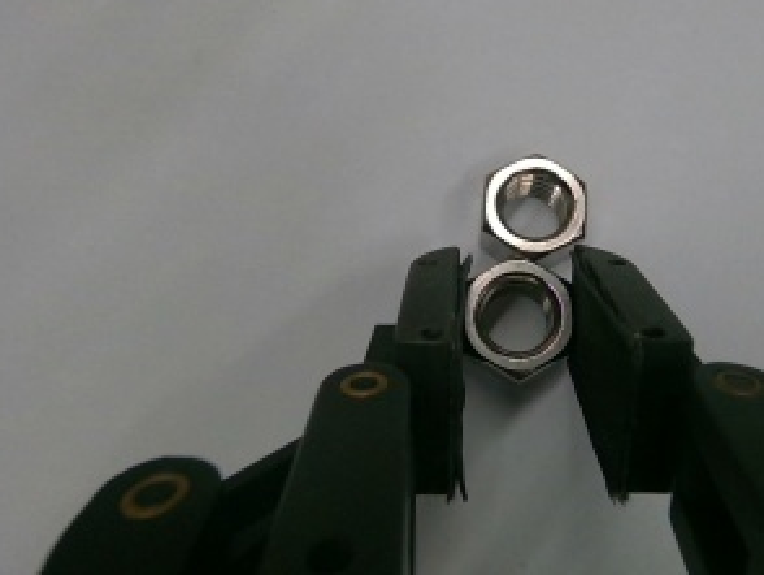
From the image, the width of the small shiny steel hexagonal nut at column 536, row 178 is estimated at 1.7 centimeters.
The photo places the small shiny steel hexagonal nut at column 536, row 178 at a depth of 11.9 centimeters.
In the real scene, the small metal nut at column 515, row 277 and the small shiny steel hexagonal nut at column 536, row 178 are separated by 3.1 centimeters, point to point.
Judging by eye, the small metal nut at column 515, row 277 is 9.7 centimeters from the camera.
